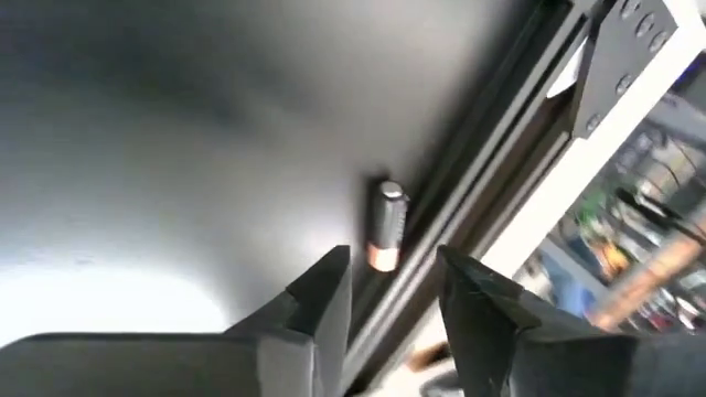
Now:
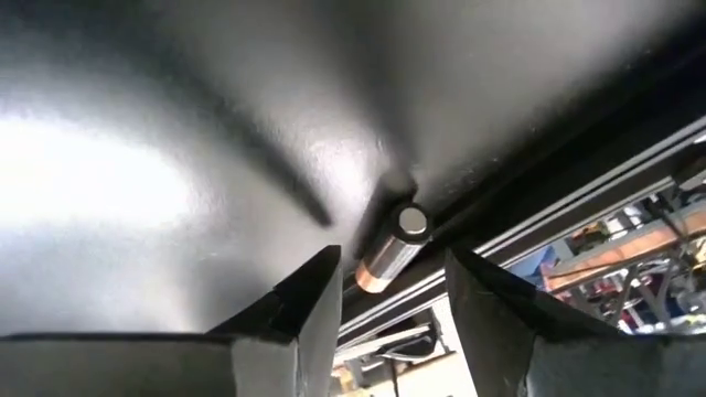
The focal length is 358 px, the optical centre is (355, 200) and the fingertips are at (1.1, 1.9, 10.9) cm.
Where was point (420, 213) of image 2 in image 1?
[395, 183]
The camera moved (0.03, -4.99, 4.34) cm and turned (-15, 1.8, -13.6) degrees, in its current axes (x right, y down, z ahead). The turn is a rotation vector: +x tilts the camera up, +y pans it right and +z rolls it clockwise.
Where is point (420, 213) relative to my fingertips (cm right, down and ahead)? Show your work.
In image 1: (395, 183)
Lens distortion: small
Without the rotation = (395, 183) rotated by (15, -1.8, 13.6) degrees = (400, 96)
Parallax in y = 96 - 213 = -117 px
Pixels from centre = 96 - 200 = -104 px
Depth = (focal length * move down - pixels from centre * move ahead) / parallax = (358 * (-4.99) - (-104) * 4.34) / (-117) = (-1786.42 - (-451.36)) / (-117) = -1335.06 / (-117) = 11.4 cm
Right of the camera = (x - centre x) * depth / focal length = (420 - 355) * 11.4 / 358 = 2.1 cm
Down from the camera = (y - centre y) * depth / focal length = (213 - 200) * 11.4 / 358 = 0.4 cm
From the fingertips = (right, down, depth) - fingertips = (2.1, 0.4, 11.4) - (1.1, 1.9, 10.9) = (1.0, -1.5, 0.5) cm
Between the fingers? maybe
